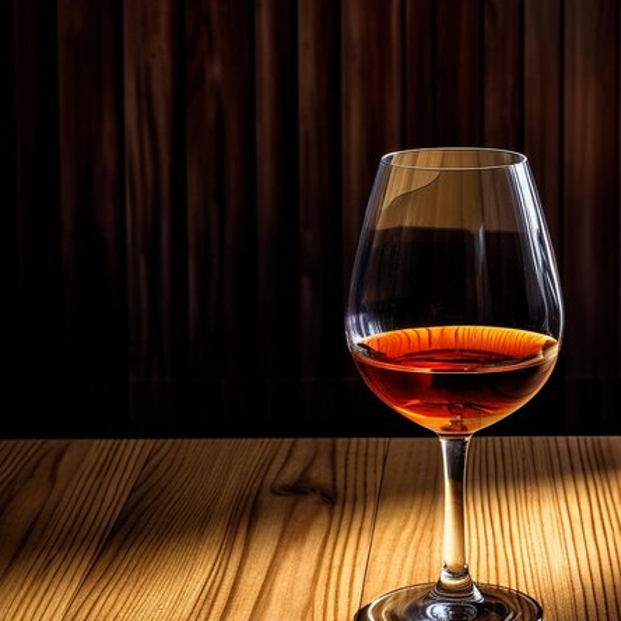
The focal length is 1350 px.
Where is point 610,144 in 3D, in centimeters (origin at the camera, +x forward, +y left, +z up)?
(236, -53, 29)

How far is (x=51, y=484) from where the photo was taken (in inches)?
35.0

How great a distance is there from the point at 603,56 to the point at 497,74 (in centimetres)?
19

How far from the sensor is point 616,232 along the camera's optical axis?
2376 mm

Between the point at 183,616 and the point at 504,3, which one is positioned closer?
the point at 183,616

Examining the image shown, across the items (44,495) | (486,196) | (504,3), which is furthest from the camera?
(504,3)

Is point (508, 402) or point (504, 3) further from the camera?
point (504, 3)

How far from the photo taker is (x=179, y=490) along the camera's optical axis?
88 centimetres

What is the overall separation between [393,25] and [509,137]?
0.28 metres

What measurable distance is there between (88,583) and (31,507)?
14cm

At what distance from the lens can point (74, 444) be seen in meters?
0.96

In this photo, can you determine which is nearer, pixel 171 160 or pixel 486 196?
pixel 486 196

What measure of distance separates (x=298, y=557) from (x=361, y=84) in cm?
169

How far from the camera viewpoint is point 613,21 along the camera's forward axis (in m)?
2.34

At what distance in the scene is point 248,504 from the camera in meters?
0.85

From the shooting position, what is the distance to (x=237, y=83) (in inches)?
93.8

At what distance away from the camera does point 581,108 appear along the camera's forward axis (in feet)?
7.74

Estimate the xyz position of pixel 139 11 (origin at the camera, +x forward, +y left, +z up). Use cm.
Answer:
(237, 30, 52)

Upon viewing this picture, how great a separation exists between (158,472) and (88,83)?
5.21ft

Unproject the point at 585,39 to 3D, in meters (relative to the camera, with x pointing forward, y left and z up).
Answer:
(2.35, -0.48, 0.47)

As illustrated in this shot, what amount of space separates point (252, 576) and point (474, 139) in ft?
5.69

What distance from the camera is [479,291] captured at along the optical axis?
2.06 feet

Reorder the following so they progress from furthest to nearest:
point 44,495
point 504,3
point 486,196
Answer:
point 504,3
point 44,495
point 486,196
